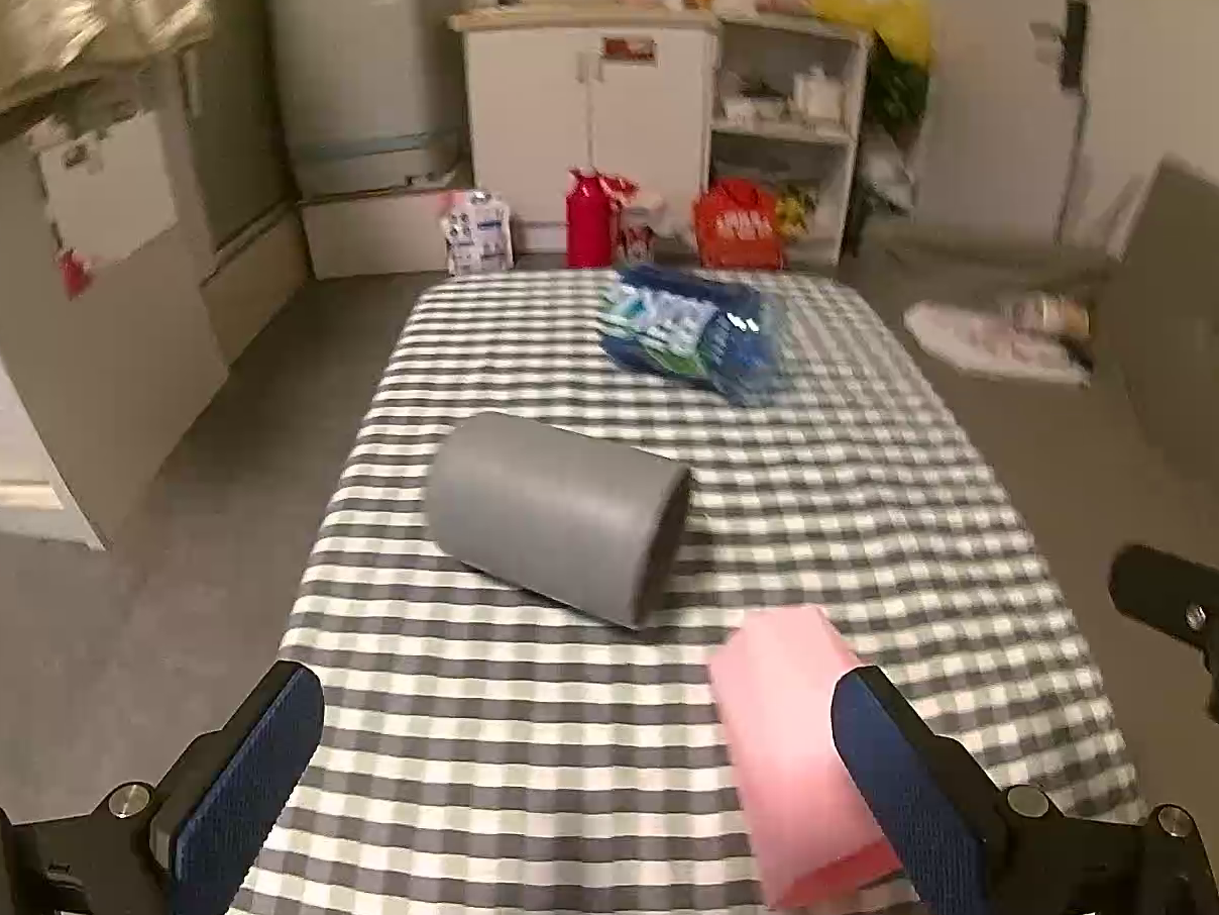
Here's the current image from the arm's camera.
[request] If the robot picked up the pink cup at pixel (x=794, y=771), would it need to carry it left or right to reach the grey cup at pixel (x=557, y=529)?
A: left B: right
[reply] A
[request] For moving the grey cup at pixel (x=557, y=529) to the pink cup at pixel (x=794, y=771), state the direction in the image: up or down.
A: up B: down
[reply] B
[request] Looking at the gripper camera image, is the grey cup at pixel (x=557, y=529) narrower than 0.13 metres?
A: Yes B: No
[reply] A
